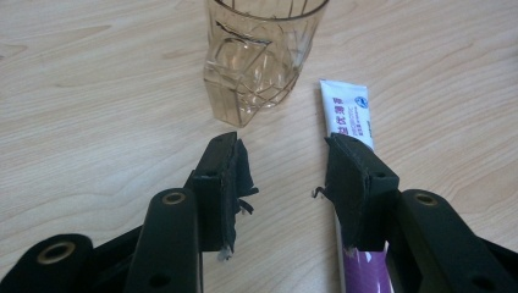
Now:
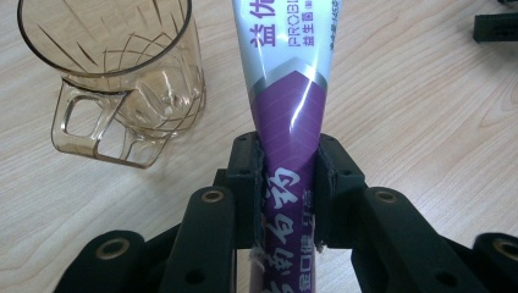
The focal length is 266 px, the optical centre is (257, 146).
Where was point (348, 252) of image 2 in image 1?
hidden
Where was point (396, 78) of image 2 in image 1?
[469, 96]
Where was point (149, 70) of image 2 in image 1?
[295, 25]
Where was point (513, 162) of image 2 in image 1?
out of view
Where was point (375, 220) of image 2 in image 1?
on the gripper
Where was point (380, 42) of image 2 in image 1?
[455, 62]
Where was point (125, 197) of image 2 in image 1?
hidden
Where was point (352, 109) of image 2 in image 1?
[426, 115]
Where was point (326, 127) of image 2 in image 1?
[401, 127]
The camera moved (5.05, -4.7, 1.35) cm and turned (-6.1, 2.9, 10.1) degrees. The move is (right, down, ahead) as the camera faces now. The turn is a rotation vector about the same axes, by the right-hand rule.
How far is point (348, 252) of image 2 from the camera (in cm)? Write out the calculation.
In image 1: hidden, so can't triangulate
Estimated depth ≈ 19.3 cm
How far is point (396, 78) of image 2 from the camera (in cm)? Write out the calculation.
In image 1: (469, 96)
Lens distortion: small
Without the rotation = (469, 96) rotated by (6.1, -2.9, -10.1) degrees = (440, 33)
Shift in y = 33 - 78 = -45 px
Pixels from centre = 33 - 146 = -113 px
Depth = (focal length × move down - pixels from centre × move ahead) / shift = (266 × (-4.7) - (-113) × 1.35) / (-45) = (-1250.2 - (-152.55)) / (-45) = -1097.65 / (-45) = 24.4 cm
